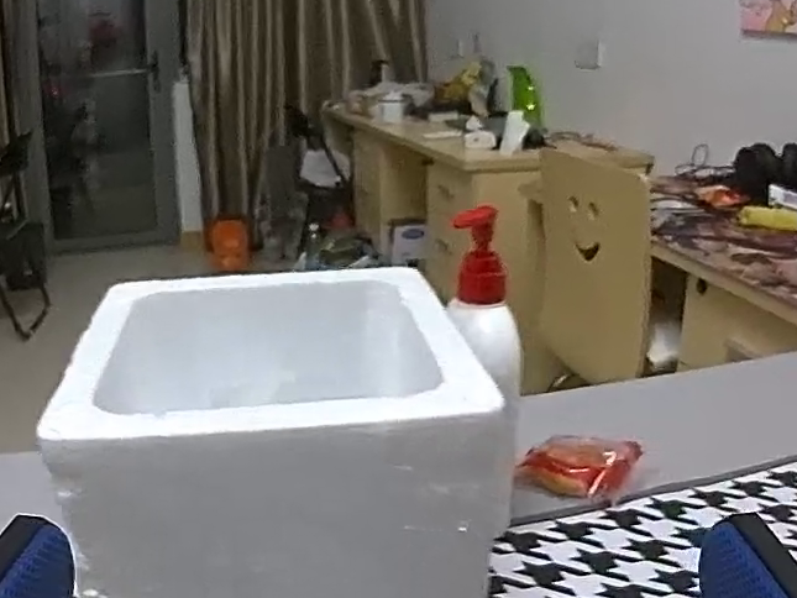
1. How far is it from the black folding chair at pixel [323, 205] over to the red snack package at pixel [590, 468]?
284.0 cm.
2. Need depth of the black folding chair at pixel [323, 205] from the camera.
324.6 cm.
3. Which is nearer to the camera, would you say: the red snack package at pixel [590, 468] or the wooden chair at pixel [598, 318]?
The red snack package.
